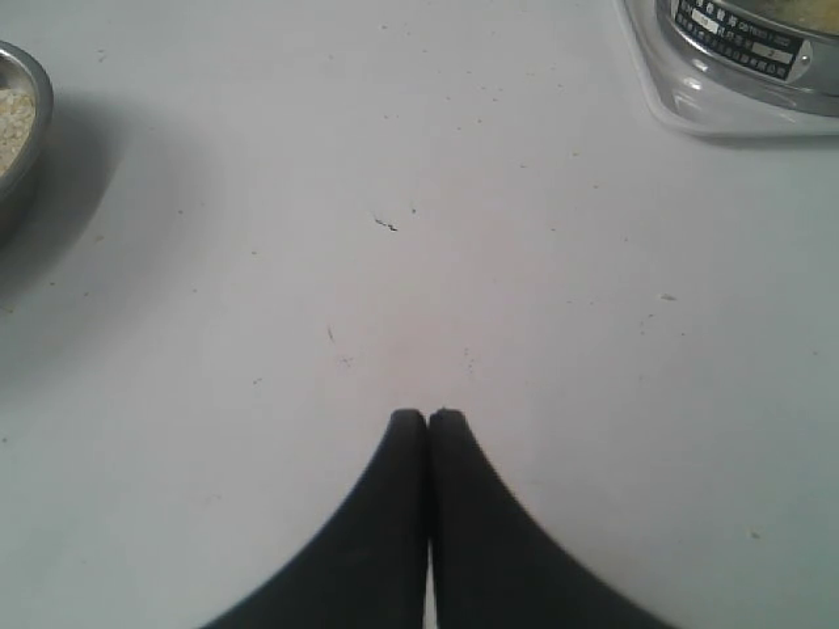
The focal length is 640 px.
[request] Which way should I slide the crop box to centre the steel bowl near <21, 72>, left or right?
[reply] left
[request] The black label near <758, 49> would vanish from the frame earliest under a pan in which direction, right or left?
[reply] left
